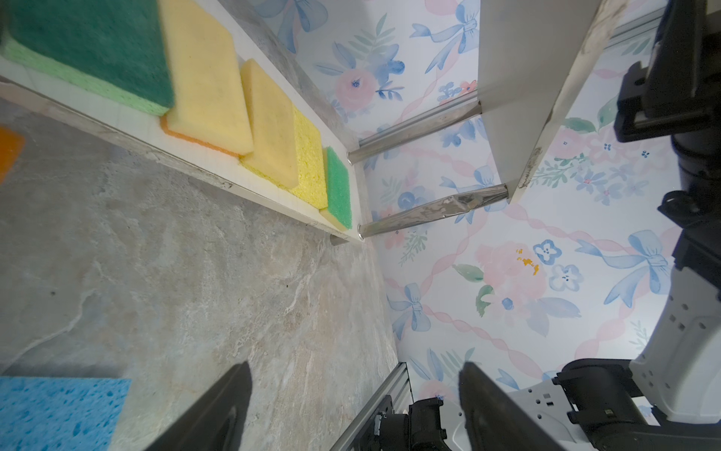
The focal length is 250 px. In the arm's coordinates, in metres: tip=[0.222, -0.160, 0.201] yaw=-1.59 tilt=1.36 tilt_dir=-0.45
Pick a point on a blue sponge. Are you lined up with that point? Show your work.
Blue sponge: at (56, 412)
Going straight down, the gripper lands at: (98, 400)
Error right in the image ≈ -0.017 m
Error up in the image ≈ -0.006 m
Image right, in the arm's axes = (cos(yaw), sin(yaw)) = (cos(-1.59), sin(-1.59)) = (-0.019, -1.000)
Image up, in the arm's axes = (-sin(yaw), cos(yaw)) = (1.000, -0.019)
Move = error right × image right + error up × image up = -0.017 × (-0.019, -1.000) + (-0.006) × (1.000, -0.019) = (-0.006, 0.017) m
New position = tip + move = (0.222, -0.160) + (-0.006, 0.017) = (0.216, -0.143) m
Distance to move = √((-0.006)² + 0.017²) = 0.018 m
Lined up (within 0.02 m)? 0.018 < 0.02, so yes
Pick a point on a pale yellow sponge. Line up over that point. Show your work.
Pale yellow sponge: at (271, 160)
Going straight down, the gripper lands at: (98, 400)
Error right in the image ≈ 0.021 m
Error up in the image ≈ 0.196 m
Image right, in the arm's axes = (cos(yaw), sin(yaw)) = (cos(-1.59), sin(-1.59)) = (-0.019, -1.000)
Image up, in the arm's axes = (-sin(yaw), cos(yaw)) = (1.000, -0.019)
Move = error right × image right + error up × image up = 0.021 × (-0.019, -1.000) + 0.196 × (1.000, -0.019) = (0.196, -0.025) m
New position = tip + move = (0.222, -0.160) + (0.196, -0.025) = (0.418, -0.185) m
Distance to move = √(0.196² + (-0.025)²) = 0.198 m
Lined up before moving (within 0.02 m)? 0.198 ≥ 0.02, so no
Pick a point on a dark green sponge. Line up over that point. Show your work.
Dark green sponge: at (94, 43)
Going straight down, the gripper lands at: (98, 400)
Error right in the image ≈ -0.108 m
Error up in the image ≈ 0.151 m
Image right, in the arm's axes = (cos(yaw), sin(yaw)) = (cos(-1.59), sin(-1.59)) = (-0.019, -1.000)
Image up, in the arm's axes = (-sin(yaw), cos(yaw)) = (1.000, -0.019)
Move = error right × image right + error up × image up = -0.108 × (-0.019, -1.000) + 0.151 × (1.000, -0.019) = (0.153, 0.105) m
New position = tip + move = (0.222, -0.160) + (0.153, 0.105) = (0.375, -0.055) m
Distance to move = √(0.153² + 0.105²) = 0.186 m
Lined up before moving (within 0.02 m)? 0.186 ≥ 0.02, so no
